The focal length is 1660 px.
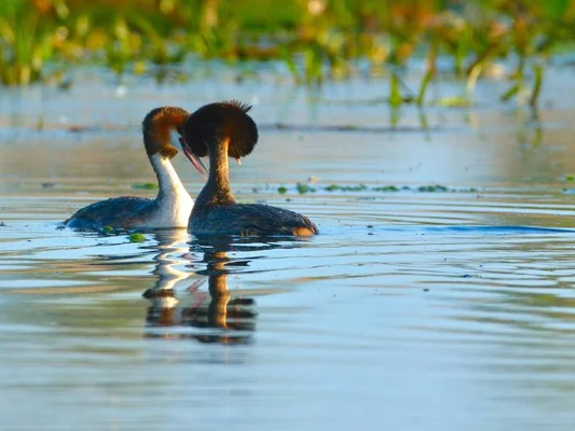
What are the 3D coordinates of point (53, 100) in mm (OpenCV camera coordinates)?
(-3366, -1652, 23894)

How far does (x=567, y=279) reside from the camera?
27.2 ft

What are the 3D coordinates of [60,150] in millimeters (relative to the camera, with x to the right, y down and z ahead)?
(-2374, -684, 17414)

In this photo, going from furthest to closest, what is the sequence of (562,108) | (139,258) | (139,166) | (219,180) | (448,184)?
(562,108) → (139,166) → (448,184) → (219,180) → (139,258)

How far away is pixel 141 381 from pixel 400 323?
1549mm

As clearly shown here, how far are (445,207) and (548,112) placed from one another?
1052 cm

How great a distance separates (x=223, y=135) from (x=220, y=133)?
0.10 ft

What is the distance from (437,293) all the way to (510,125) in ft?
42.2

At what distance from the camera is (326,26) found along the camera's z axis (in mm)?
34597

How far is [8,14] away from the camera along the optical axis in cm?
3361

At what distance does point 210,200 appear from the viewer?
11.4 metres

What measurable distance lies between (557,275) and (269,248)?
200 cm

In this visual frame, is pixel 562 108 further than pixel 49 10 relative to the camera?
No

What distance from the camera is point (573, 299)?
25.2 ft

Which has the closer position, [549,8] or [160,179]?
[160,179]

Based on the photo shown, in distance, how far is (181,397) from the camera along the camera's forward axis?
5.60 metres

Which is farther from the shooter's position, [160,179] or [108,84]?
[108,84]

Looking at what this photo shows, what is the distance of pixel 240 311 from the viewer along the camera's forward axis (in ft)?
24.1

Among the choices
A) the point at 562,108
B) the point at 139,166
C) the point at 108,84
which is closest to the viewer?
the point at 139,166

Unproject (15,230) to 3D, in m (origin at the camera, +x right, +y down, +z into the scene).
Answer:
(-1.75, 0.09, 10.73)

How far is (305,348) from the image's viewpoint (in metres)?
6.45

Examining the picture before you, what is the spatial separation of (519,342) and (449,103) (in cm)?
1626

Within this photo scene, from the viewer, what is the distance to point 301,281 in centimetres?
829
